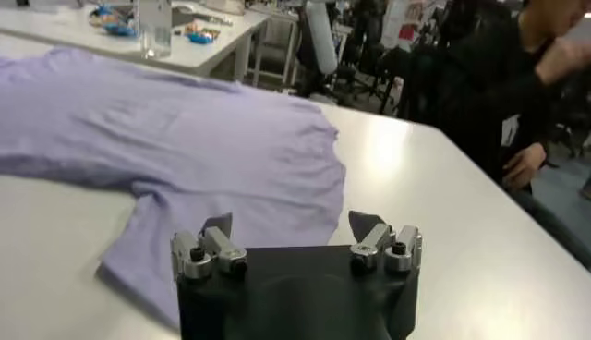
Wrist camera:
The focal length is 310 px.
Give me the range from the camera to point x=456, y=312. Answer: Around 260 mm
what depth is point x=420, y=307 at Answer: Around 257 mm
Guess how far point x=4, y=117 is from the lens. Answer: Around 369 mm
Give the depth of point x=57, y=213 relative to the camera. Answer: Around 265 mm
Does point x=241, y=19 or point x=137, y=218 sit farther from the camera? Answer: Point x=241, y=19
